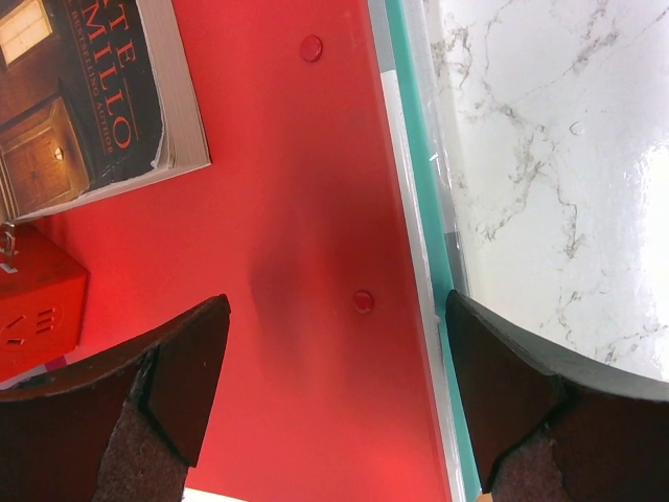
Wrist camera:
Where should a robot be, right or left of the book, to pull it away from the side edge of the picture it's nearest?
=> Right.
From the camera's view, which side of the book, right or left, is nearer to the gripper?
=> Right.
